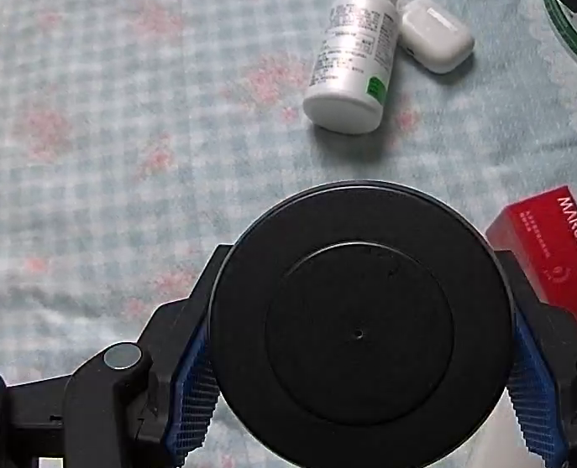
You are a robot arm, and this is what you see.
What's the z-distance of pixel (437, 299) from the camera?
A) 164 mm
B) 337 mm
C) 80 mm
C

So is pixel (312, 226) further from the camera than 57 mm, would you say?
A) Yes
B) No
A

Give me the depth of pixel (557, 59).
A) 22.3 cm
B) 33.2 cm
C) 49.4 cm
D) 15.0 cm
B

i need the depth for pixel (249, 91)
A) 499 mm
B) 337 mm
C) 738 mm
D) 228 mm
B

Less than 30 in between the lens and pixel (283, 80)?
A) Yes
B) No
A

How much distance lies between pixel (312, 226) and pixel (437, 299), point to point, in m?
0.024 m

